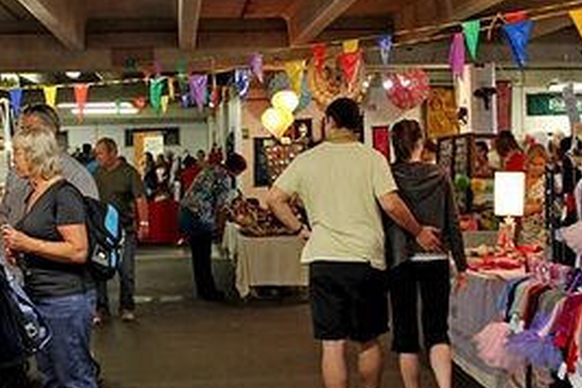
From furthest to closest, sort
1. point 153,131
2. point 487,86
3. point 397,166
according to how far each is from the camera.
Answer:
point 153,131, point 487,86, point 397,166

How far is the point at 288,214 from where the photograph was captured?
5.04 metres

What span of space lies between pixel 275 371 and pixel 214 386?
0.55 metres

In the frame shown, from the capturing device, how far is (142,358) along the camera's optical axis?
7391mm

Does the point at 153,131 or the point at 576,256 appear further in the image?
the point at 153,131

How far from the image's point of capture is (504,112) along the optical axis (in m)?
15.3

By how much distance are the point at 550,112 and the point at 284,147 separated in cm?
521

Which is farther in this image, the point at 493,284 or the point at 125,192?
the point at 125,192

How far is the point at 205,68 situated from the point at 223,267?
2706mm

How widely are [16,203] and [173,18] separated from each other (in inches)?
303

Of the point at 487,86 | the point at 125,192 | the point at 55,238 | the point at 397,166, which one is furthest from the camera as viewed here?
the point at 487,86

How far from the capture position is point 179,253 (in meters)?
16.2

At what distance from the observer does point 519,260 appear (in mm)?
6327

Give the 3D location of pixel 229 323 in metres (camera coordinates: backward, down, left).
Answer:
(-8.86, 1.16, 0.54)

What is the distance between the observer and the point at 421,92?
1369 cm

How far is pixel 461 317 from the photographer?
21.7 ft

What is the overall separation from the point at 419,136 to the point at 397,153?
252 millimetres

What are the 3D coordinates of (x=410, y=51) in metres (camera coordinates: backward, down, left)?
(-13.27, -1.94, -1.63)

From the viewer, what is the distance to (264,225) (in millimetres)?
10461

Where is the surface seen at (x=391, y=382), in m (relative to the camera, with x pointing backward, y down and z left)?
(-6.30, 1.21, -0.64)

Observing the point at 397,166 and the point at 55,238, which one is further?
the point at 397,166

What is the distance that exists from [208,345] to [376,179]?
133 inches

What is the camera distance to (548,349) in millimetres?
4640
